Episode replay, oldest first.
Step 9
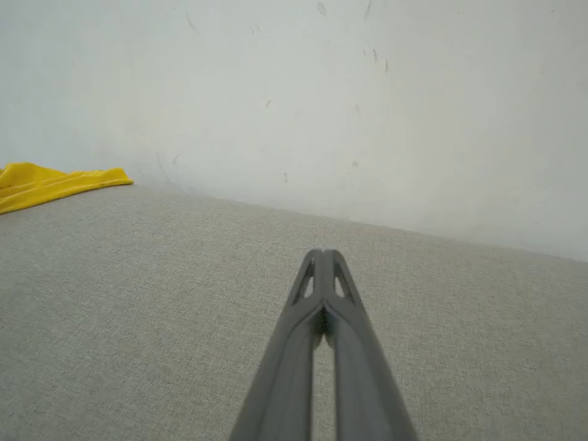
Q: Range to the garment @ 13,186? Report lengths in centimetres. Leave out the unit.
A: 45.4
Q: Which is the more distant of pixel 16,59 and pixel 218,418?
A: pixel 16,59
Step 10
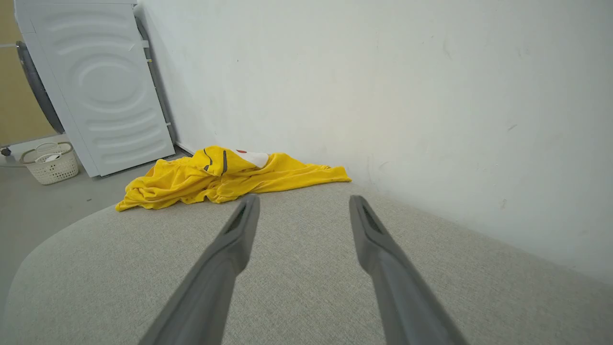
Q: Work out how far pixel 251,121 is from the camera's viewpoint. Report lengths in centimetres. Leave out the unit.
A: 86.2
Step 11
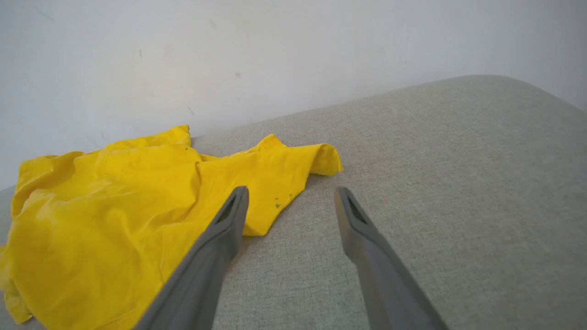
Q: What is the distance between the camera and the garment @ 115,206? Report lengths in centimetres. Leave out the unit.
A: 20.6
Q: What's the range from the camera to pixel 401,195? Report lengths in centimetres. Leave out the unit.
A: 18.6
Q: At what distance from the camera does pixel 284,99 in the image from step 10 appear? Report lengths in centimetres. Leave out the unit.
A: 68.7
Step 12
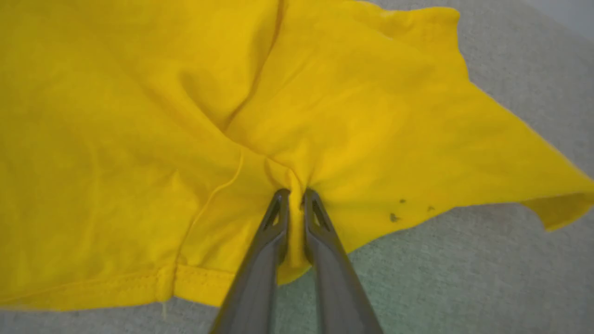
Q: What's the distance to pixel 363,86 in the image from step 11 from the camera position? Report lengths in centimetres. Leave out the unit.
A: 44.0
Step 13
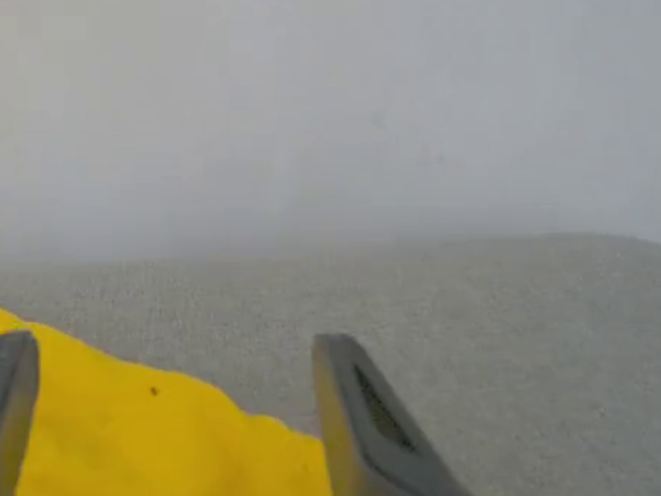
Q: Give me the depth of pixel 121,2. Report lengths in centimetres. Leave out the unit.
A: 38.6
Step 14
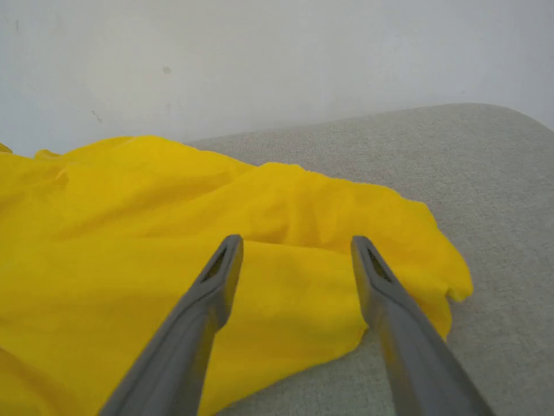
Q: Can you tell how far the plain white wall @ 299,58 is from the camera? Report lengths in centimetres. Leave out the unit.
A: 37.2
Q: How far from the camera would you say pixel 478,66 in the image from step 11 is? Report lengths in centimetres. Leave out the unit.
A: 41.2
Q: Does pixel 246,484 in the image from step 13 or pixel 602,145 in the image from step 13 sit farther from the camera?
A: pixel 602,145 in the image from step 13
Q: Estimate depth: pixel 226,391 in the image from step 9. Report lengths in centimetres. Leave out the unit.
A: 22.1
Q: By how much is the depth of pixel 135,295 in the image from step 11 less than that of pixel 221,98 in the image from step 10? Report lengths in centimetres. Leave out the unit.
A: 79.5
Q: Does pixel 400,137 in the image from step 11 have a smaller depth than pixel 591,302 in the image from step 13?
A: Yes
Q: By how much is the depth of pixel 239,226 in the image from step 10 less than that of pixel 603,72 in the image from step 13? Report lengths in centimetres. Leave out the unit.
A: 38.9
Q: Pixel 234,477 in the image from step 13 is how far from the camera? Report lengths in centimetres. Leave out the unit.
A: 23.3
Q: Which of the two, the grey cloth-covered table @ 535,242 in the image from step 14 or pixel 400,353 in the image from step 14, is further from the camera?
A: grey cloth-covered table @ 535,242 in the image from step 14
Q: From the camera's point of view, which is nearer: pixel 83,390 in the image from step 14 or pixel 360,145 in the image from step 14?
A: pixel 83,390 in the image from step 14
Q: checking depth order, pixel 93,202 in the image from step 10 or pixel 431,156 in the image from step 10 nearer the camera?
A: pixel 431,156 in the image from step 10
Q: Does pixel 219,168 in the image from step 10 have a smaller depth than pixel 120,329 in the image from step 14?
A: No
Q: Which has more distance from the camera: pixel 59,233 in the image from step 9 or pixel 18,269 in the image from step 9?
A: pixel 59,233 in the image from step 9
